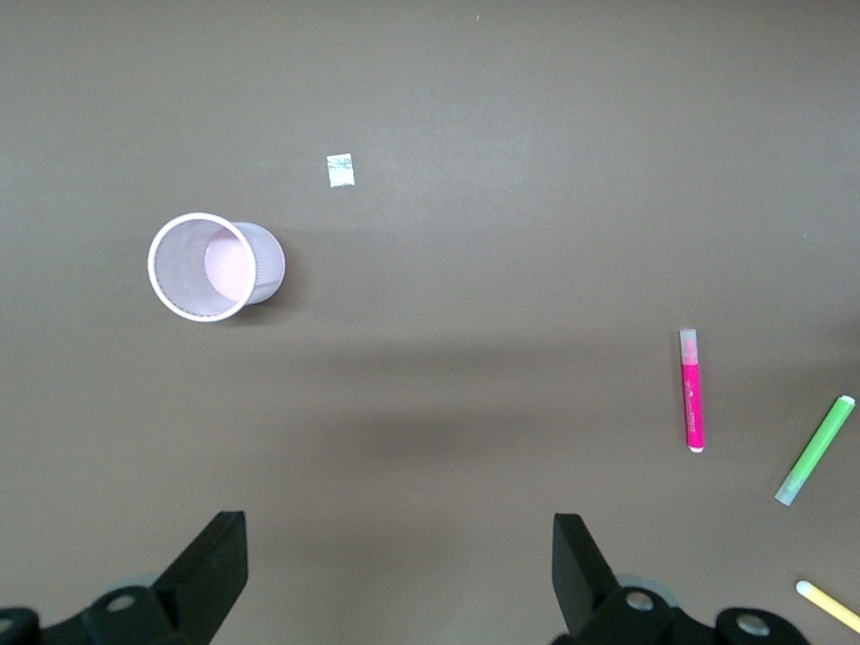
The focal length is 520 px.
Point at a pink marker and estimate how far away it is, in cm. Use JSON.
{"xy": [694, 417], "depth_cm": 54.3}
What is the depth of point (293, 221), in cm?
52.1
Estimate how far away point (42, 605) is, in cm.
59.0
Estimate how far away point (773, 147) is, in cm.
50.5
